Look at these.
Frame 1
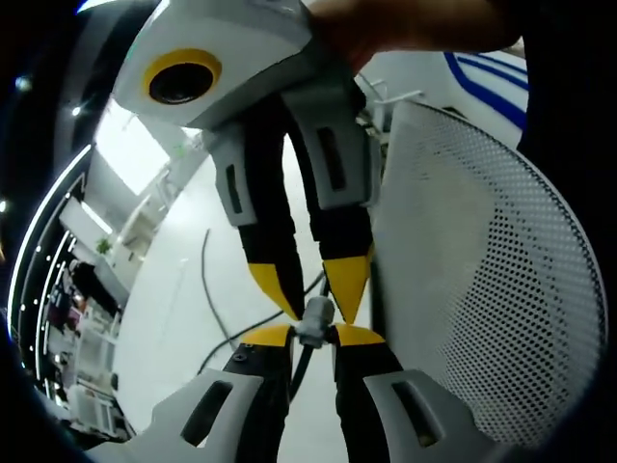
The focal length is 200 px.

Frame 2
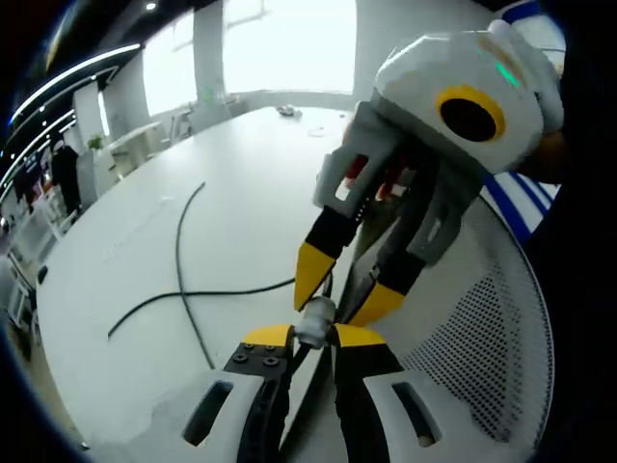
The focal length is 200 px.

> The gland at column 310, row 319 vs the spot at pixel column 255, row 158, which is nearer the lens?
gland at column 310, row 319
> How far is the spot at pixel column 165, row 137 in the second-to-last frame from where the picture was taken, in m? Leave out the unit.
2.137
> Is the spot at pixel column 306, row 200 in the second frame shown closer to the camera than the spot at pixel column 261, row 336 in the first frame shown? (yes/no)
No.
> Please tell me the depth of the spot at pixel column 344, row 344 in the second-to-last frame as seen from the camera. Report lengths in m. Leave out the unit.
0.082
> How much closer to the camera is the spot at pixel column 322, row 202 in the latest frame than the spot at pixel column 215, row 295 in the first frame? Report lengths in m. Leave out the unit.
0.318
